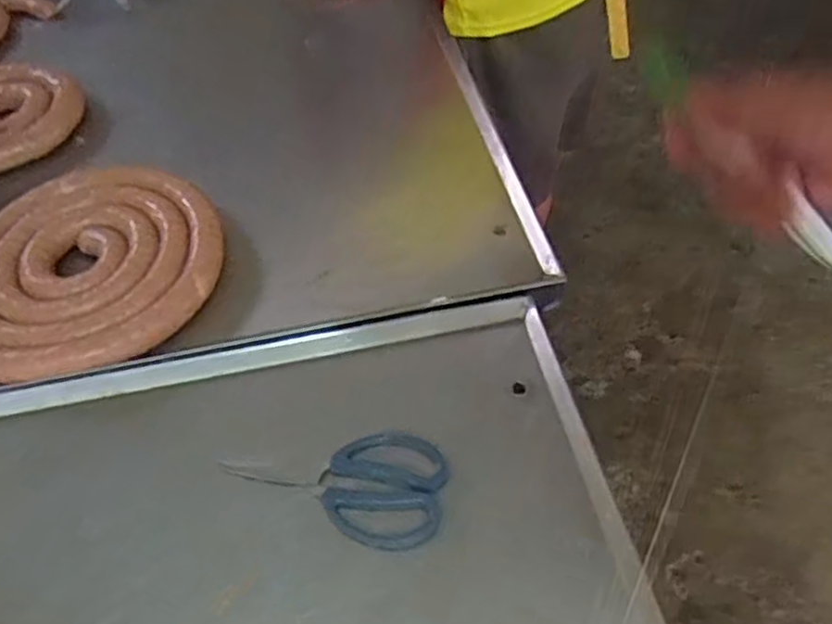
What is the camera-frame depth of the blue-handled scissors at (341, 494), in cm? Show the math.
Edge pixels: (230, 475), (424, 438)
Real span parallel to the image plane ≈ 16.5 cm
Span in the image = √((424 - 230)² + (475 - 438)²) = 197 px
Focal length ≈ 730 px
Depth = focal length · real span / span in the image = 730 · 16.5 / 197 = 61.1 cm
